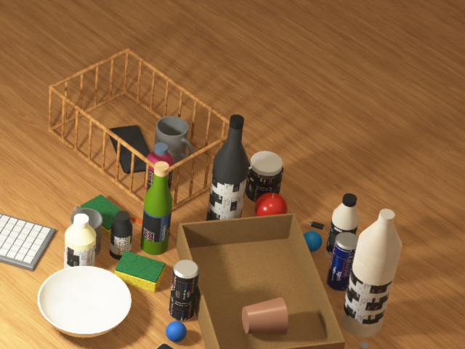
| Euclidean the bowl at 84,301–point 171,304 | 0.2 m |
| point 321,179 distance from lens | 3.3 m |
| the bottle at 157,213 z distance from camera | 2.9 m |
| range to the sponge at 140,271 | 2.9 m |
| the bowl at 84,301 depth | 2.9 m |
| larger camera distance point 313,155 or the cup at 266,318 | point 313,155 |
